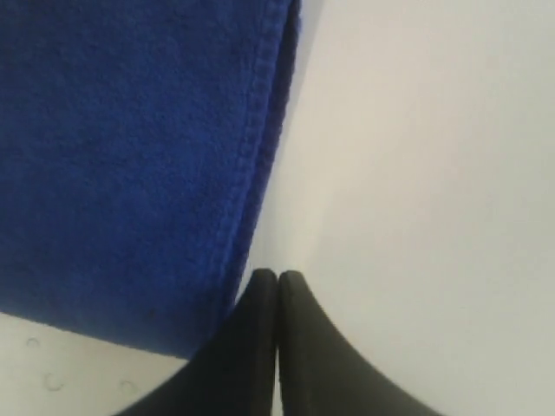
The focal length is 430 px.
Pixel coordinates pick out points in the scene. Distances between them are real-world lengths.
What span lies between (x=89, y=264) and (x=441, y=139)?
0.395 ft

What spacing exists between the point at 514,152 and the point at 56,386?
18.4 centimetres

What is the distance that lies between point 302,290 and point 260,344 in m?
0.025

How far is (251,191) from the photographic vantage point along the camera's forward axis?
13.9 centimetres

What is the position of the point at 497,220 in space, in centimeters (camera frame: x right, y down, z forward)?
(7.2, 1.0, 14.0)

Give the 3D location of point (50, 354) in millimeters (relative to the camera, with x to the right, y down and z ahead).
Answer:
(-86, 63, 164)

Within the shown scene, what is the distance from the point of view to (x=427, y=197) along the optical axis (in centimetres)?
14.0

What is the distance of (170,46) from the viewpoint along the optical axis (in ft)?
0.430

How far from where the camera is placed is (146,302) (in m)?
0.142

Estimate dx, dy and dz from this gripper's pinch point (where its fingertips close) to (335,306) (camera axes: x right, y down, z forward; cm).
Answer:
(2.1, 0.9, 3.0)

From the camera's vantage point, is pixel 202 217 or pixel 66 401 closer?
pixel 202 217

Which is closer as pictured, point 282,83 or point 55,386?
point 282,83

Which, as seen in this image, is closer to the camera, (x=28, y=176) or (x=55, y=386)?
(x=28, y=176)

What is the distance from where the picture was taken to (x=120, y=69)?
0.133m

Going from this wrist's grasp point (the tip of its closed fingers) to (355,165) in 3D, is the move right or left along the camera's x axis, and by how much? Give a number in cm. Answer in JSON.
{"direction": "right", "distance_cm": 2.7}

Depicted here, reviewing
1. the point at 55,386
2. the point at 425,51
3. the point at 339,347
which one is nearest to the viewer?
the point at 339,347

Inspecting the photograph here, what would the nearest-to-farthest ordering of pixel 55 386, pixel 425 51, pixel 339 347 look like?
pixel 339 347
pixel 425 51
pixel 55 386

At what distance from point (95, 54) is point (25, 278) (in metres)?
0.076

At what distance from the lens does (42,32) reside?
12.9 cm

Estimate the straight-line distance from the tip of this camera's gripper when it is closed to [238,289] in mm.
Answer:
28

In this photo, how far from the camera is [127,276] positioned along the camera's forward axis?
141 millimetres

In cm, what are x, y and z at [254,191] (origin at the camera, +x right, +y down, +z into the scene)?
(-0.7, 0.1, 13.9)

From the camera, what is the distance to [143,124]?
0.136m

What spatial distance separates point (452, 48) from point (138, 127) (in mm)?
99

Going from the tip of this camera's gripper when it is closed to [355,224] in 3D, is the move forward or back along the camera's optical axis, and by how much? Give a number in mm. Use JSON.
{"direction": "forward", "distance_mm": 24}

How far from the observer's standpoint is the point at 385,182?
0.140 m

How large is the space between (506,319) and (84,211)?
0.145 metres
